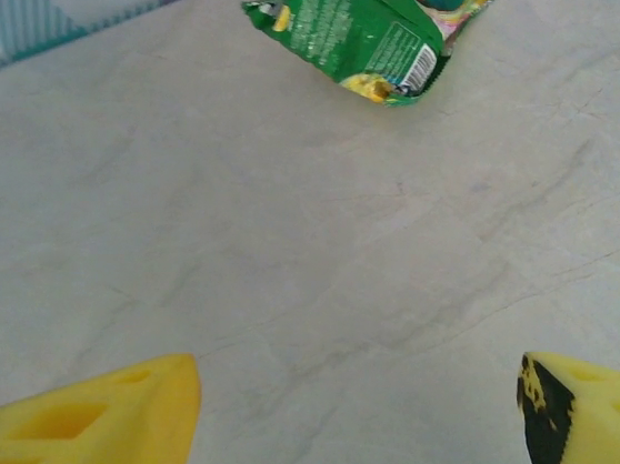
> what's the side-to-side gap from the fingers to the green packet
I need it in inches.
right: 0.4 inches
> if the hand moves 7 inches straight ahead, does it still fall short of the green packet
[A] No
[B] Yes
[B] Yes
> End effector frame, image vertical: up or down toward the green packet?
[A] up
[B] down
[A] up
